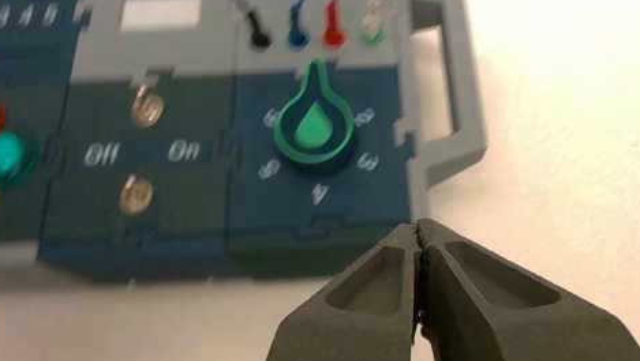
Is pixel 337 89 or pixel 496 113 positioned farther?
pixel 496 113

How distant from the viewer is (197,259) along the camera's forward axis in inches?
12.79

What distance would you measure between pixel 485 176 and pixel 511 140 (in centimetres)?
3.5

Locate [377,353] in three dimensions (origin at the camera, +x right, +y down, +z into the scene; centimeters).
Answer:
(0.8, 2.2, 7.6)

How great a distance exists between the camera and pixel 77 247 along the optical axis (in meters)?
0.325

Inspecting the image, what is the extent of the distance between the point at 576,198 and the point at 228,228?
23.9 centimetres

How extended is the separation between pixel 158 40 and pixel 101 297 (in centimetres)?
17.3

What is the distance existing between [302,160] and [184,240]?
0.076m

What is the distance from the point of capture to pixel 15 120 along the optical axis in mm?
354

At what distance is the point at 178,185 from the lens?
33.1cm

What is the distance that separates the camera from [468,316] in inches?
3.58

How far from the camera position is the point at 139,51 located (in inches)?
14.37

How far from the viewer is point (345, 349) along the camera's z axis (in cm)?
7.8

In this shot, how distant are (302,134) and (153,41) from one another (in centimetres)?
12.5

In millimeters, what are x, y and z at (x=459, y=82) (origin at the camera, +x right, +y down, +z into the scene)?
(83, -59, 337)

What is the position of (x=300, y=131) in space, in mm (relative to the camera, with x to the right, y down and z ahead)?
(-9, -27, 312)

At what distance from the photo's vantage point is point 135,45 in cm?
36.7

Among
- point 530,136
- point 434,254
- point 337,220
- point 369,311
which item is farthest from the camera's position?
point 530,136

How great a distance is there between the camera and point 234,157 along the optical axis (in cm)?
33.3

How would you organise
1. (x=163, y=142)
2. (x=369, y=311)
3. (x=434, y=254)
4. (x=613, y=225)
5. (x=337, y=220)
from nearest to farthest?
(x=369, y=311)
(x=434, y=254)
(x=337, y=220)
(x=163, y=142)
(x=613, y=225)

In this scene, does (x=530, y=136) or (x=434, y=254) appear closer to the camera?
(x=434, y=254)

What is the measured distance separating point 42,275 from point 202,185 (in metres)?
0.113

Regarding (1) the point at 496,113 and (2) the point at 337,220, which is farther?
(1) the point at 496,113
